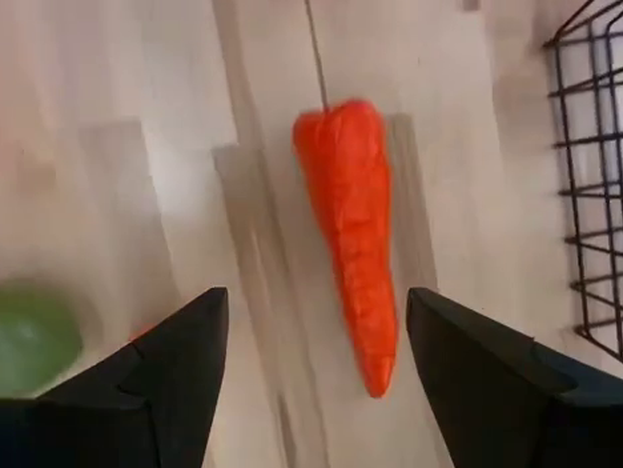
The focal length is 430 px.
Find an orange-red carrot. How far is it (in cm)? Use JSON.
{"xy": [338, 134], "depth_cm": 17.5}
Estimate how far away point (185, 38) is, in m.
0.201
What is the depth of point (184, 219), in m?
0.209
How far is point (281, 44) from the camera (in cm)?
20.6
